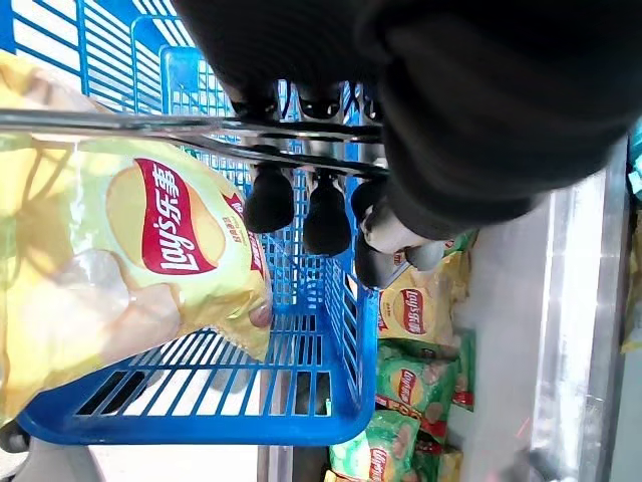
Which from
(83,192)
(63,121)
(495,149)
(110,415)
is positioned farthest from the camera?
(110,415)

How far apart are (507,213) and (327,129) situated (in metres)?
0.07

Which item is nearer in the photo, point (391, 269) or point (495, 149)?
point (495, 149)

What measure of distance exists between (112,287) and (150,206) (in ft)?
0.15

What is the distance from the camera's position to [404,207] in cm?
8.0

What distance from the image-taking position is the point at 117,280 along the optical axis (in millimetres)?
142

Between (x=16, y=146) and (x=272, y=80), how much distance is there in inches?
4.45

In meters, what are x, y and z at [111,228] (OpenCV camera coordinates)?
(-0.099, -0.014, 0.144)

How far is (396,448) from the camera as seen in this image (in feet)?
1.75

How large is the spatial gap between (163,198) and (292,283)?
0.27m

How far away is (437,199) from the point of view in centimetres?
6.7

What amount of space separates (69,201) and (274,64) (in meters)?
0.12

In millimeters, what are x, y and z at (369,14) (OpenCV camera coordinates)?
(7, -39, 50)

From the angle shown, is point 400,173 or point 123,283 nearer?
point 400,173

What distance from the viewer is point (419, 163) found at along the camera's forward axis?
6.2 cm

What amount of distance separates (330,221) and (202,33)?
0.08 m

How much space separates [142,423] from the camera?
218mm

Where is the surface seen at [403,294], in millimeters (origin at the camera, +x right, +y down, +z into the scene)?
(148, 70, 614)

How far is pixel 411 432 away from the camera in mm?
552

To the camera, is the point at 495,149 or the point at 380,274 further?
the point at 380,274

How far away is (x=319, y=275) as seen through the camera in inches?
16.60

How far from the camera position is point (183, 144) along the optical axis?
0.372 ft

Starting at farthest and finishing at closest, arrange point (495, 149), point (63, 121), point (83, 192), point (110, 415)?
point (110, 415), point (83, 192), point (63, 121), point (495, 149)
